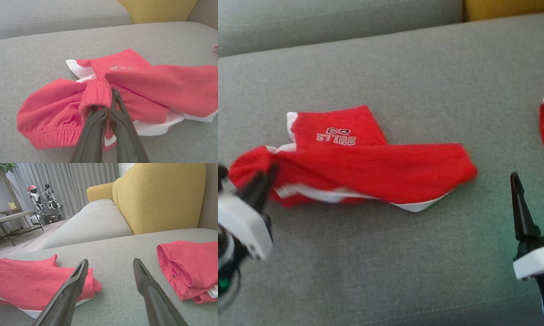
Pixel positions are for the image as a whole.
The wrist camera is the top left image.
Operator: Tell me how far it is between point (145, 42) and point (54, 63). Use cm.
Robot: 24.1 centimetres
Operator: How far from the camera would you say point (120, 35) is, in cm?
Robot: 38.3 centimetres
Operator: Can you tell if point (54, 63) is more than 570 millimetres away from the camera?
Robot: No
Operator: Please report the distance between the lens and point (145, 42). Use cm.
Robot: 37.2 centimetres
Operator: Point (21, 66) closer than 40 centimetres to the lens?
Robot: Yes
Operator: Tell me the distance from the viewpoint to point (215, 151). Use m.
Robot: 0.213 metres
